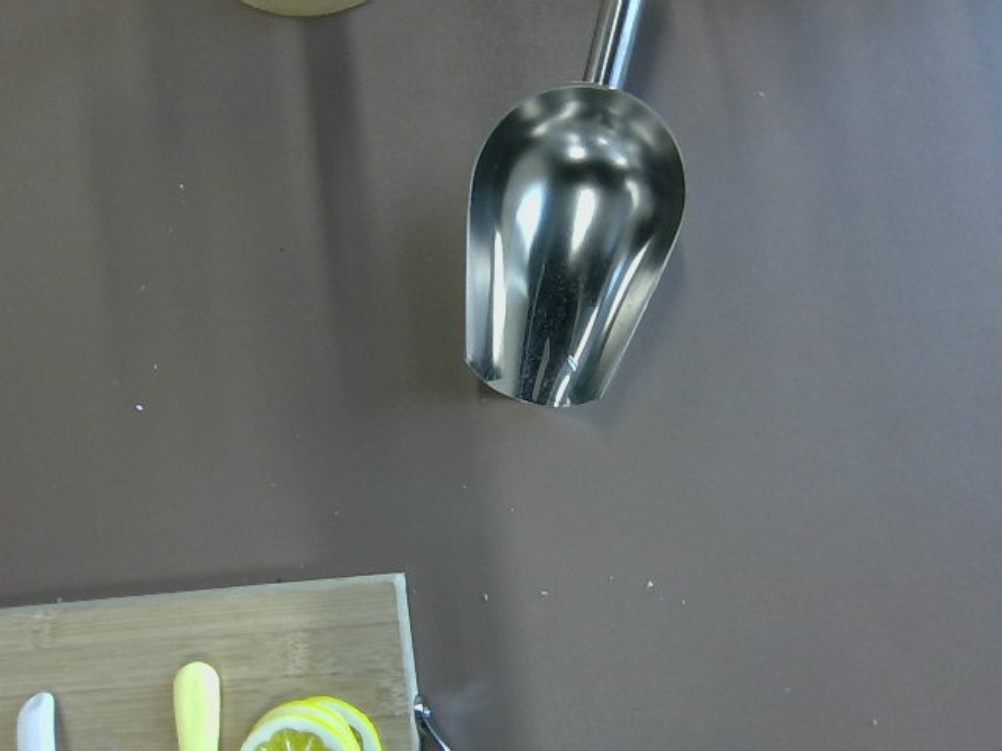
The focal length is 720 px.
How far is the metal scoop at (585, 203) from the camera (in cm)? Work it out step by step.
Real size ≈ 9.6 cm
Edge pixels: (468, 199), (684, 207)
Apparent size = √((684 - 468)² + (207 - 199)²) = 216 px
Distance from the camera = focal length × real size / apparent size = 720 × 9.6 / 216 = 32.0 cm
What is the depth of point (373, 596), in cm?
35.4
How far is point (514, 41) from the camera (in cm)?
37.0
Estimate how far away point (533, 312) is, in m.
0.34
